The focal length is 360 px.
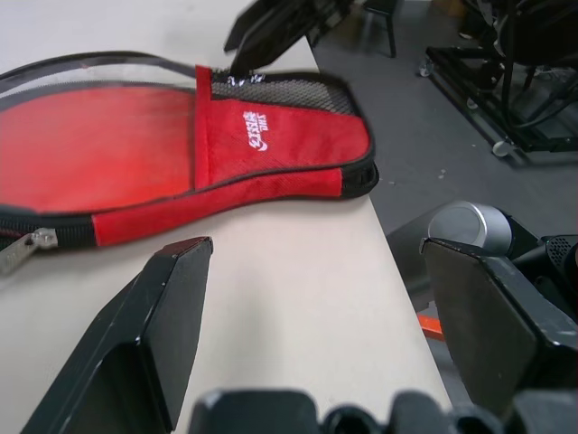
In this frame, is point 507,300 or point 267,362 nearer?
point 507,300

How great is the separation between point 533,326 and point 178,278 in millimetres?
67

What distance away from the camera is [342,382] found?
0.522 ft

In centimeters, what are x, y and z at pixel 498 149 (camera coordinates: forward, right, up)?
(123.8, 71.6, 23.3)

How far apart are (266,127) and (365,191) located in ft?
0.25

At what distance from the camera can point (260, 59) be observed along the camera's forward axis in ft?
0.81

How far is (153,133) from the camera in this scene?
0.748 feet

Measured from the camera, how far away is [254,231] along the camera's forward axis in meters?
0.21

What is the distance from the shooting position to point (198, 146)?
0.21 metres

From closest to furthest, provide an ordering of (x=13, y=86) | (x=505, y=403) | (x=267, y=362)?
(x=505, y=403) → (x=267, y=362) → (x=13, y=86)

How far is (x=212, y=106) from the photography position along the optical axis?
23.7cm

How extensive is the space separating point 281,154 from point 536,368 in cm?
17.9

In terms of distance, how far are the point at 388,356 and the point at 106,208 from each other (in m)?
0.15

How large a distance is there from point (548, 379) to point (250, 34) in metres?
0.24

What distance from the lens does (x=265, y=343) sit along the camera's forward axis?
16.5cm

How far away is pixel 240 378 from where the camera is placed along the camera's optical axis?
152 millimetres

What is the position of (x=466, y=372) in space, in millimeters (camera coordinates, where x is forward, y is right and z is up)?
(80, 39, -35)

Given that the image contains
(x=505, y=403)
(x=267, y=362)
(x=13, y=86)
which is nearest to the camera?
(x=505, y=403)

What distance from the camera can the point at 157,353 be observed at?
2.42 inches

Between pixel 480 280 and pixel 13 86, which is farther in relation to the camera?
pixel 13 86

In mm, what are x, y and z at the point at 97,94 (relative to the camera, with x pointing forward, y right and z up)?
(243, -134, 84)

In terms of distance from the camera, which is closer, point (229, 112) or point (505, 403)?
point (505, 403)

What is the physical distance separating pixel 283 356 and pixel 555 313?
121mm
